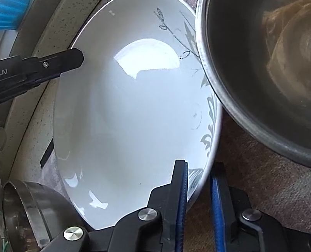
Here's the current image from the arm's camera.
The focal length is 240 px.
Prompt: Please report the distance between the lens and the small steel bowl at (x=31, y=218).
Response: 16.9 cm or so.

Prompt: How far are the spot at pixel (x=120, y=172) and the pink checked cloth at (x=271, y=204) from each other?
Response: That's roughly 11.8 cm.

Prompt: For this image, determine the depth of the pink checked cloth at (x=271, y=204).
Response: Its depth is about 11.6 cm.

Prompt: How far does the spot at pixel (x=120, y=172) lie from the point of view of this shot?
Response: The camera is 19.0 cm from the spot at pixel (x=120, y=172).

